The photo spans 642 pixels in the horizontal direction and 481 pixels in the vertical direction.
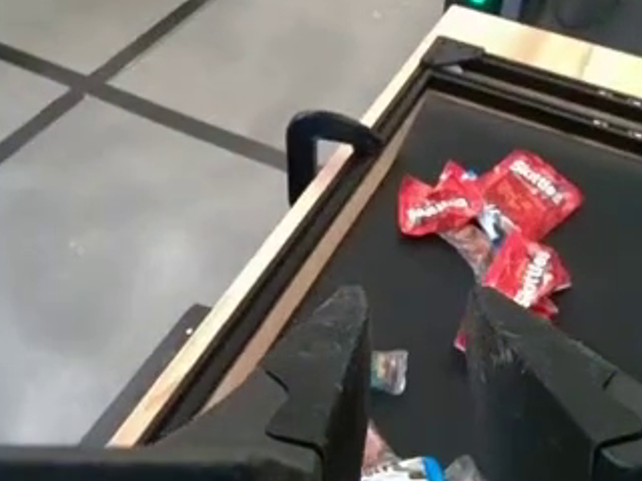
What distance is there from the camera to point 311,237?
23.48 inches

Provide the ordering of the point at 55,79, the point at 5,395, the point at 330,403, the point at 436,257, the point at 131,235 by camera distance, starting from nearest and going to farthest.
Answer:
1. the point at 330,403
2. the point at 436,257
3. the point at 5,395
4. the point at 131,235
5. the point at 55,79

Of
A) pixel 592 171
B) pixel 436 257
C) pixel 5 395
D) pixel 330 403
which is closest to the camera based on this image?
pixel 330 403

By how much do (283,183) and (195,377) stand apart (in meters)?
1.393

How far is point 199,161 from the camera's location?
76.55 inches

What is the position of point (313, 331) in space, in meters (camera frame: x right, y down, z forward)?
(-0.001, 0.012, 0.085)

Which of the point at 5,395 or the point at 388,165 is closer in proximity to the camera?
the point at 388,165

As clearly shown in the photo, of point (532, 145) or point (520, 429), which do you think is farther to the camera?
point (532, 145)

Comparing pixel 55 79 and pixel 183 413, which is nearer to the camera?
pixel 183 413

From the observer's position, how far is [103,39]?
236.6 centimetres

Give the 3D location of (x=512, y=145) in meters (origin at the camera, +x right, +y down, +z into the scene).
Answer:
(0.202, -0.100, 0.667)

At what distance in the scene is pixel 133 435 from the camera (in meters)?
0.476

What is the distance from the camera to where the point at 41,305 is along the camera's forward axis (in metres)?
1.624

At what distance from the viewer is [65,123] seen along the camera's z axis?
6.782ft

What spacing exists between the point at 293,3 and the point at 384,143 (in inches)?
79.89

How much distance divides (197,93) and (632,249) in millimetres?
1789

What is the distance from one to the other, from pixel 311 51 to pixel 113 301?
3.823 feet

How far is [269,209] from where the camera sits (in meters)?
1.812

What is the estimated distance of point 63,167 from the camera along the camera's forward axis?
193.8 cm

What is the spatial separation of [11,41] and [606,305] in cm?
241.1

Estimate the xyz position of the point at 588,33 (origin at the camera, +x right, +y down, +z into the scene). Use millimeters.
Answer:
(928, -718, 2151)

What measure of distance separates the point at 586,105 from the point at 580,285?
0.833ft

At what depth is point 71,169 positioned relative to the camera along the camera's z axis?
1931mm
